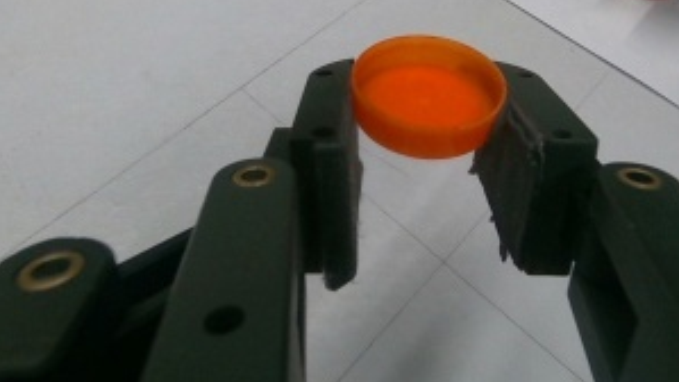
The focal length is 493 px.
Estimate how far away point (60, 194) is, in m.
0.146
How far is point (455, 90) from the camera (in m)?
0.106
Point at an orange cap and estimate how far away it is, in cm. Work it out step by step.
Position in the image: (427, 94)
Endpoints: (355, 97), (507, 97)
Size in the image = 507 - 355 = 152 px
True size ≈ 3.1 cm
Distance = focal length * true size / size in the image = 493 * 3.1 / 152 = 10.1 cm
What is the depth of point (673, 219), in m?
0.068
